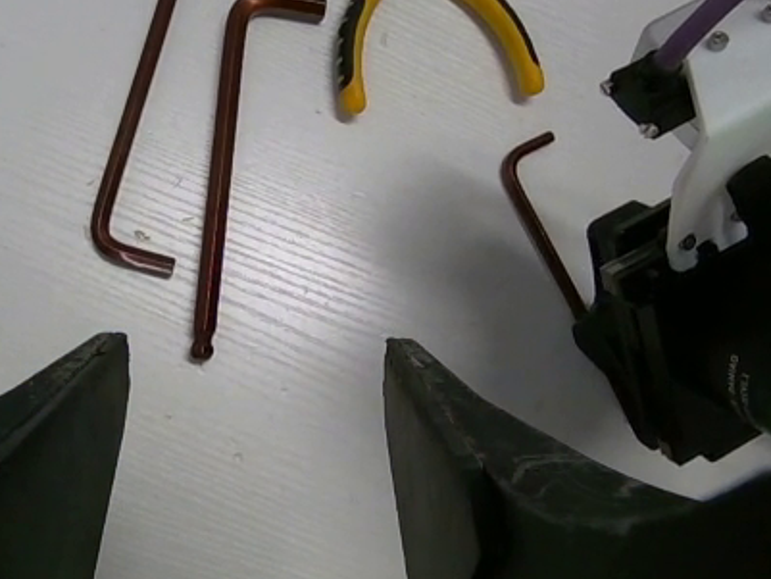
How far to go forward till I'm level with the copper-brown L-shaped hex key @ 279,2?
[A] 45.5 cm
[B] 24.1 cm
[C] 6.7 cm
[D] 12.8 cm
B
